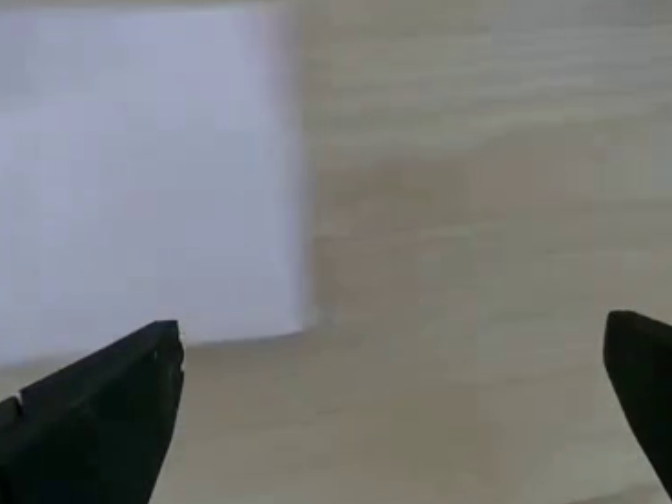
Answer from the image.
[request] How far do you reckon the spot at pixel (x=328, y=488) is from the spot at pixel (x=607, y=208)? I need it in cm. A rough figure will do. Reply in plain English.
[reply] Straight-line distance, the spot at pixel (x=328, y=488) to the spot at pixel (x=607, y=208): 11 cm.
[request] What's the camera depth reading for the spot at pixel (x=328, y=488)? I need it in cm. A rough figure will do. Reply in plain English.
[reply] Measured from the camera, the spot at pixel (x=328, y=488) is 17 cm away.
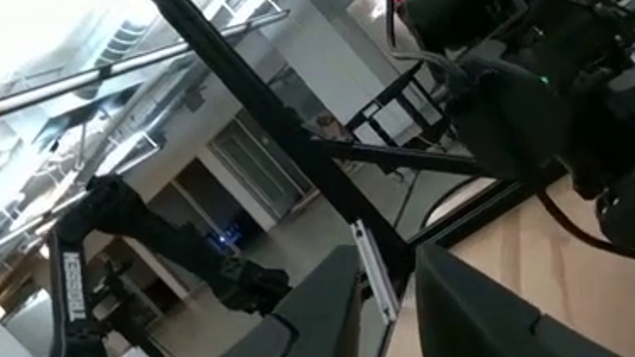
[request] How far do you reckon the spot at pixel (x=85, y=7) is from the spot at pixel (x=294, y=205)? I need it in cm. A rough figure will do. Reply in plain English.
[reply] Straight-line distance, the spot at pixel (x=85, y=7) to the spot at pixel (x=294, y=205): 244 cm.
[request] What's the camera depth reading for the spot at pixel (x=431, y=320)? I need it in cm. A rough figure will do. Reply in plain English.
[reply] Measured from the camera, the spot at pixel (x=431, y=320) is 9 cm away.
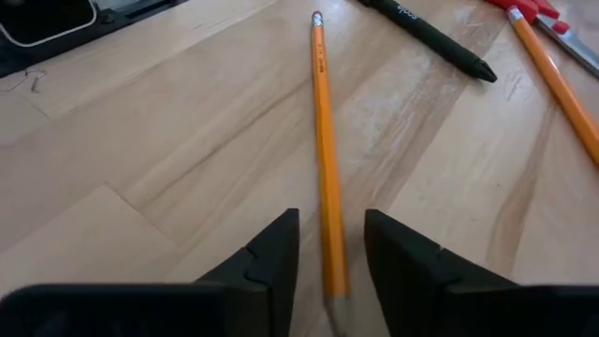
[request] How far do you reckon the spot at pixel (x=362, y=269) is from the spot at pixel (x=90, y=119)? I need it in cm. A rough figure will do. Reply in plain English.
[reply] Straight-line distance, the spot at pixel (x=362, y=269) to the spot at pixel (x=90, y=119): 11 cm.
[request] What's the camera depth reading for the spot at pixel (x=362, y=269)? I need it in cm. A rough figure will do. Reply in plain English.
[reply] Measured from the camera, the spot at pixel (x=362, y=269) is 10 cm away.
